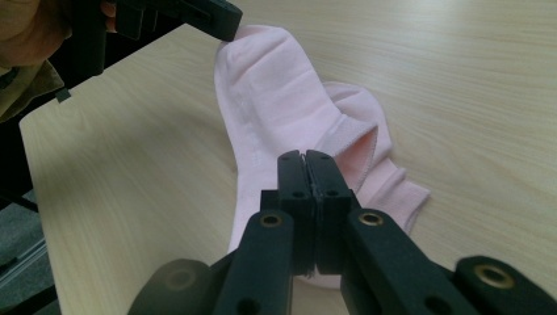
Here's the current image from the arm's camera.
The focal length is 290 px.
Measured from the camera, point column 51, row 28 is 22.3 centimetres away.
Measured from the camera, point column 313, row 219 is 8.0 centimetres away.
Measured from the camera, point column 375, row 58 is 29.6 centimetres away.
Measured from the camera, point column 497, row 226 is 15.4 centimetres away.
Measured from the camera, point column 124, row 110 is 36.5 centimetres away.
